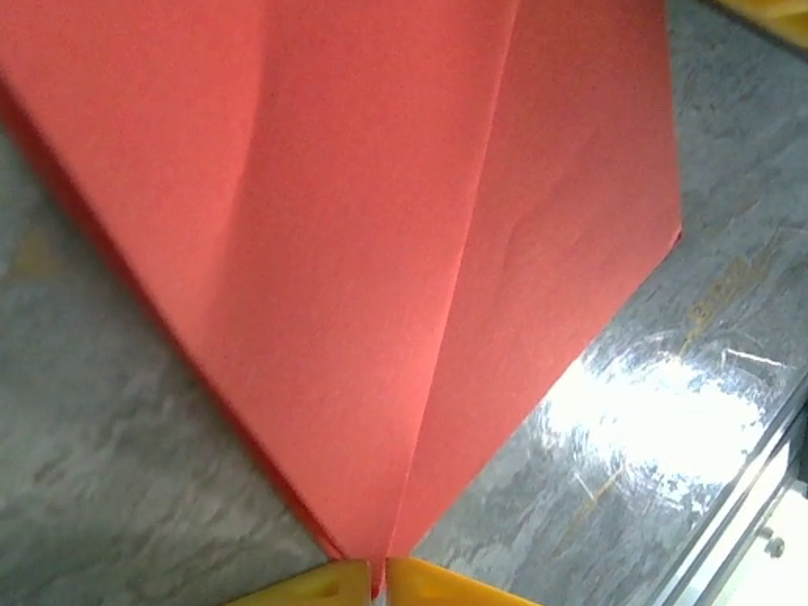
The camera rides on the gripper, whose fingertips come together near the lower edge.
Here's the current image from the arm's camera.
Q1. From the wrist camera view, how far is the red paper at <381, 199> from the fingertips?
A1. 58 mm.

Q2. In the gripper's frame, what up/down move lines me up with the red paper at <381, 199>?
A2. Up 57 mm.

